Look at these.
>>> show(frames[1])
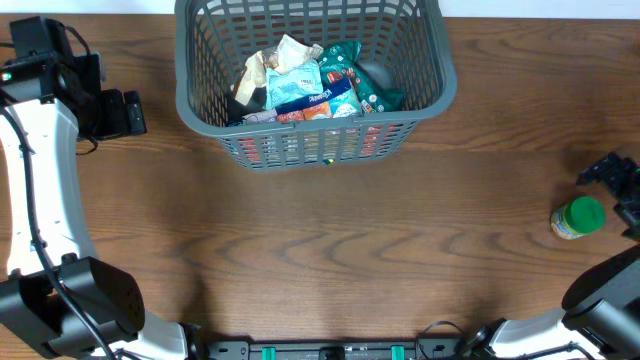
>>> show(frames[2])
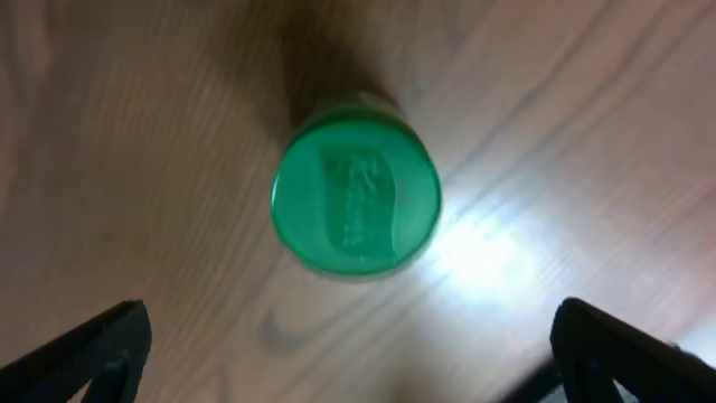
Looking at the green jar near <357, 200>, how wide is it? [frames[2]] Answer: 6.5 cm.
